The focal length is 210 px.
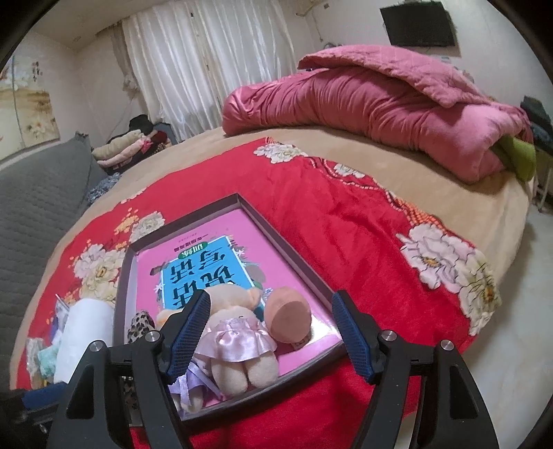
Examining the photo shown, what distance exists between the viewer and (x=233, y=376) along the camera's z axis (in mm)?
124

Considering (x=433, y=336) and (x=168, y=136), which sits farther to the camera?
(x=168, y=136)

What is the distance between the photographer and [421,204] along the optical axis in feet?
0.885

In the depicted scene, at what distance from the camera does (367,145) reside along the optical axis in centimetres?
51.8

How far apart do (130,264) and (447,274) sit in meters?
0.447

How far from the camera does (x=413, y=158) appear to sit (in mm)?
394

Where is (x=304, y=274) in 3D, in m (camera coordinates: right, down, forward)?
(0.032, 0.039, 0.214)

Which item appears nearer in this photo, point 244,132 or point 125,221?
point 125,221

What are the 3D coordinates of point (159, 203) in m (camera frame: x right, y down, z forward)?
(-0.308, -0.090, 0.520)

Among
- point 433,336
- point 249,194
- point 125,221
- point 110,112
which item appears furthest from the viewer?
point 110,112

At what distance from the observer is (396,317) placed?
0.158 metres

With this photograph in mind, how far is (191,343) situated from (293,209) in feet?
0.862

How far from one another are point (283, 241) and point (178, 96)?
2.845m

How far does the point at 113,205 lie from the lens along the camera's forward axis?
2.334 feet

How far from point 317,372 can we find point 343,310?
0.264ft

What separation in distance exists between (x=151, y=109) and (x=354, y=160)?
2.709 m

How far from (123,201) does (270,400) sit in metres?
0.785

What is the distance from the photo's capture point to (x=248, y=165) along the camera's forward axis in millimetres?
560

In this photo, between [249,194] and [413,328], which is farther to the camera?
[249,194]

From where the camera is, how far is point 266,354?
136 mm

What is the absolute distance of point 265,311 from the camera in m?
0.165

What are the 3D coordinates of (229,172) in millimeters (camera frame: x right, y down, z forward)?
(-119, -175, 556)

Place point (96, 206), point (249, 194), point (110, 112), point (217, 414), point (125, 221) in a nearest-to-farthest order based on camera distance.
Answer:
point (217, 414) < point (249, 194) < point (125, 221) < point (96, 206) < point (110, 112)
